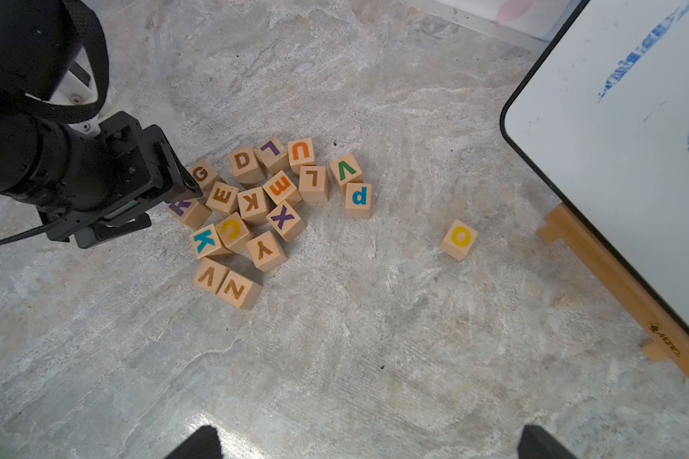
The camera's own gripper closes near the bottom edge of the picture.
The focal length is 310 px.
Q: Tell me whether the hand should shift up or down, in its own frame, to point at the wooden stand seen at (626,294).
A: Down
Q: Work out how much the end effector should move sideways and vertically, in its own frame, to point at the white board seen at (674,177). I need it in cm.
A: Right: 24.2 centimeters and up: 3.2 centimeters
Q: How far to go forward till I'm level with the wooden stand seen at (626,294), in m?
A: 0.196 meters
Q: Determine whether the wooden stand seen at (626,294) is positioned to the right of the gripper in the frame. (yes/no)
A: Yes
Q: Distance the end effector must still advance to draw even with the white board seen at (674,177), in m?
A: 0.197 meters
